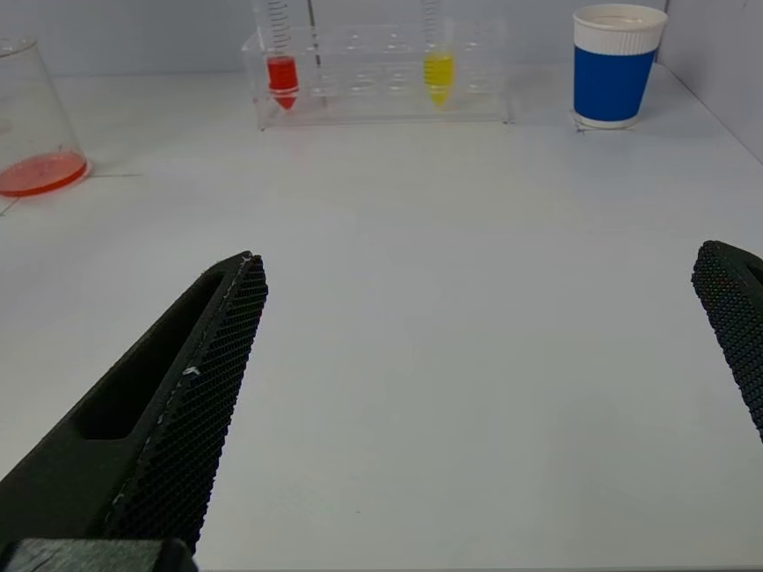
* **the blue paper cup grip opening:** 6.2 cm
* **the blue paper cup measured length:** 11.1 cm
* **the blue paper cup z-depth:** 45.9 cm
